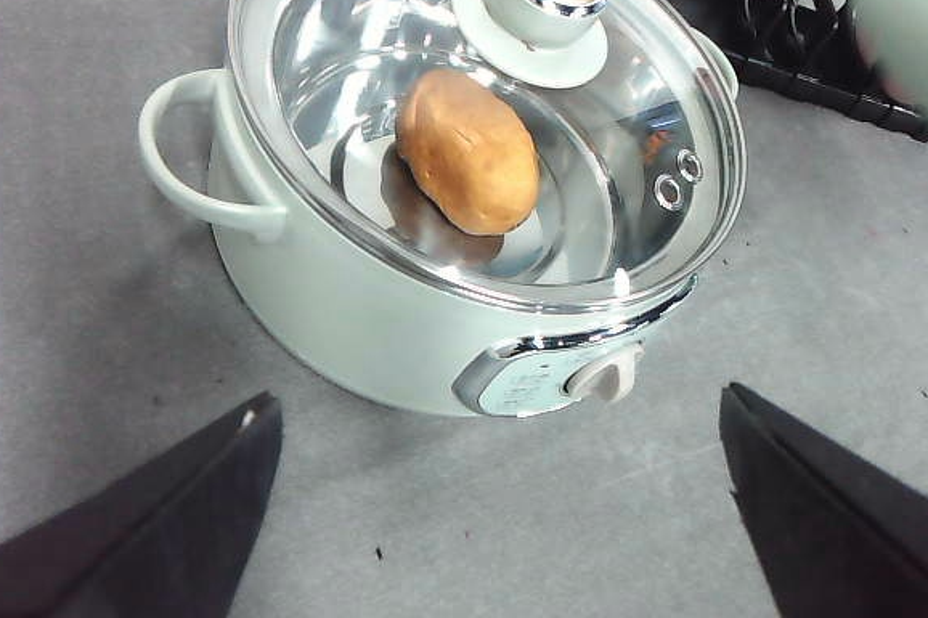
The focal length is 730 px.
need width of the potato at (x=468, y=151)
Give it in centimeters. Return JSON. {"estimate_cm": 8.6}
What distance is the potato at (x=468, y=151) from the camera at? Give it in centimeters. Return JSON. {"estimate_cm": 35.4}
